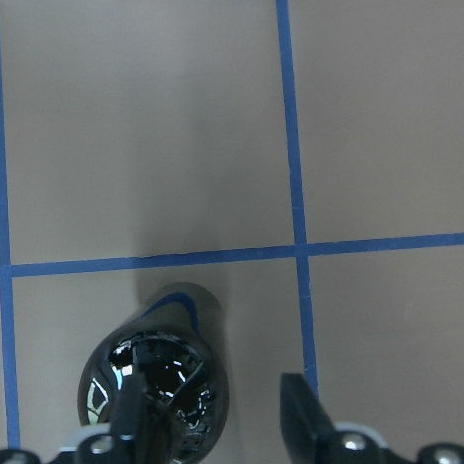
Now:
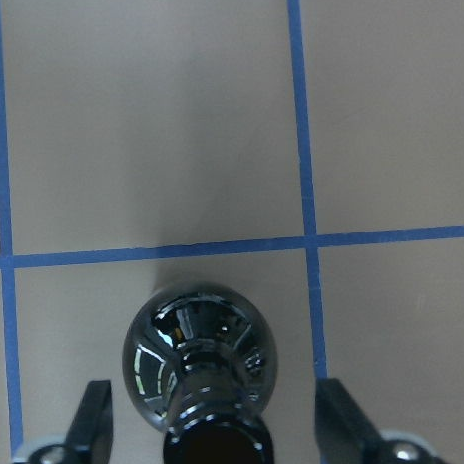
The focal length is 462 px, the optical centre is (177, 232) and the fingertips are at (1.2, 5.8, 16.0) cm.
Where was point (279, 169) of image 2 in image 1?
[270, 179]
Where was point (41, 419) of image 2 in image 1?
[38, 425]
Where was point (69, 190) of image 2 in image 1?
[66, 200]
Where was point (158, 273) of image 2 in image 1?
[152, 283]
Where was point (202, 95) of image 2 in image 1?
[195, 107]
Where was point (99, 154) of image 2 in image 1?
[96, 165]
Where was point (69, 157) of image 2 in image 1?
[67, 168]
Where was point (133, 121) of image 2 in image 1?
[130, 132]
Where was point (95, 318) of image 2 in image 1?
[91, 326]
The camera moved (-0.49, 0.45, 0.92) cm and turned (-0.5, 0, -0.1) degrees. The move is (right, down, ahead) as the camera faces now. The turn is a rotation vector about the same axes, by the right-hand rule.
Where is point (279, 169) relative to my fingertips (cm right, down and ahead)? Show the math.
Match in image 1: (270, 179)
Lens distortion: small
Without the rotation = (270, 179) rotated by (0.5, 0, 0.1) degrees = (270, 175)
Disparity in x = 270 - 279 = -9 px, too small to triangulate
Estimated depth: about 36.6 cm
Right of the camera = (x - centre x) * depth / focal length = (279 - 177) * 36.6 / 462 = 8.1 cm
Down from the camera = (y - centre y) * depth / focal length = (169 - 232) * 36.6 / 462 = -5.0 cm
From the fingertips = (right, down, depth) - fingertips = (8.1, -5.0, 36.6) - (1.2, 5.8, 16.0) = (6.9, -10.8, 20.6) cm
Between the fingers? no
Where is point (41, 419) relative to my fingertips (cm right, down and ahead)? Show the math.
Match in image 1: (38, 425)
Lens distortion: small
Without the rotation = (38, 425) rotated by (0.5, 0, 0.1) degrees = (38, 420)
Disparity in x = 38 - 41 = -3 px, too small to triangulate
Estimated depth: about 36.0 cm
Right of the camera = (x - centre x) * depth / focal length = (41 - 177) * 36.0 / 462 = -10.6 cm
Down from the camera = (y - centre y) * depth / focal length = (419 - 232) * 36.0 / 462 = 14.6 cm
From the fingertips = (right, down, depth) - fingertips = (-10.6, 14.6, 36.0) - (1.2, 5.8, 16.0) = (-11.8, 8.8, 20.0) cm
Between the fingers? no
